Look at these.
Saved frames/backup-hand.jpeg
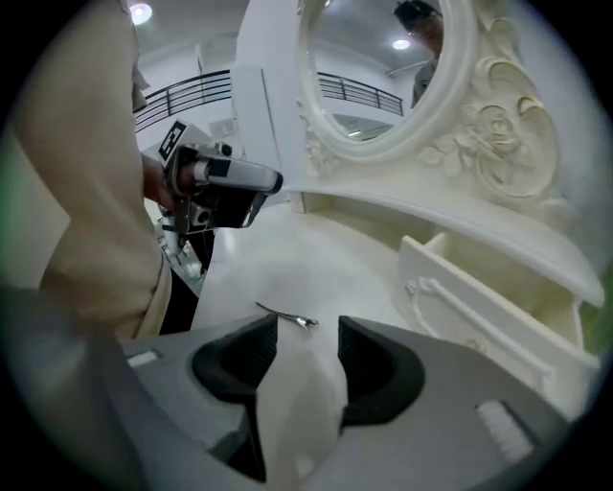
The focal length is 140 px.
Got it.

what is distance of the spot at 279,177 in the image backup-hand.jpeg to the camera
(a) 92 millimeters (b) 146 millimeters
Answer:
(b)
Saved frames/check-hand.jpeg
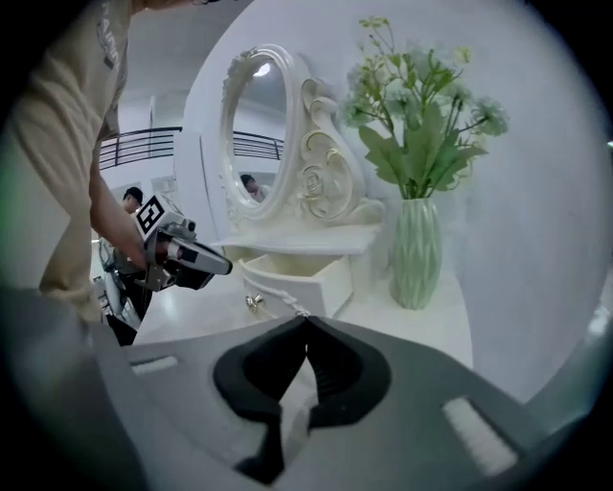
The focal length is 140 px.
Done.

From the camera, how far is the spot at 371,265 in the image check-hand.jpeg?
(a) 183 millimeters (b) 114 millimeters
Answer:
(a)
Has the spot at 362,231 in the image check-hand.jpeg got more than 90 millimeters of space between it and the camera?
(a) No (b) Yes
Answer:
(b)
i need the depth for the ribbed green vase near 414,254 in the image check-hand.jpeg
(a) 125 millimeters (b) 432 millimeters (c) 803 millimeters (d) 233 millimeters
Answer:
(a)
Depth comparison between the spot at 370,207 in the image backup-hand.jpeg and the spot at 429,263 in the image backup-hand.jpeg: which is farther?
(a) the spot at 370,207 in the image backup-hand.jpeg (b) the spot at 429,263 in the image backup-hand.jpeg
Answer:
(a)
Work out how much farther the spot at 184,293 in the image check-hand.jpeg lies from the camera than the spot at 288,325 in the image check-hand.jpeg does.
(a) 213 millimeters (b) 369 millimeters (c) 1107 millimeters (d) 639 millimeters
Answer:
(a)
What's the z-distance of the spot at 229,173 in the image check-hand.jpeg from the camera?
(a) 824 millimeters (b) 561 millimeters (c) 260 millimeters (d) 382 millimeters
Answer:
(b)
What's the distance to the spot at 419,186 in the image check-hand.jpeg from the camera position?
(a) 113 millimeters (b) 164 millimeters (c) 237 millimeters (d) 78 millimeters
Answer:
(a)
